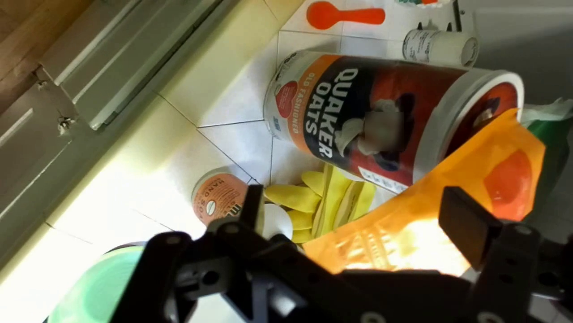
1. From where this photo was taken, how far away is the spot at pixel (378, 149)? (Unit: inches) Reply in plain English.
11.1 inches or so.
2. Of the packet at (412, 215) and the spot at pixel (132, 242), which has the smaller depth? Reply in plain English.
I'd say the packet at (412, 215).
3. Is the spot at pixel (392, 138) less than 7 inches from the camera?
no
